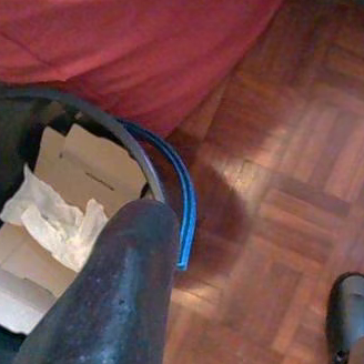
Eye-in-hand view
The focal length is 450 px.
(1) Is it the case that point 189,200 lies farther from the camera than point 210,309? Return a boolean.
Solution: False
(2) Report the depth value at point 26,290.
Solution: The depth is 536 mm.
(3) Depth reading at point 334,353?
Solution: 591 mm or so.
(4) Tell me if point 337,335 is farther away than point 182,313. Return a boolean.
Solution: False
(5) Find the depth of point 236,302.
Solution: About 656 mm.
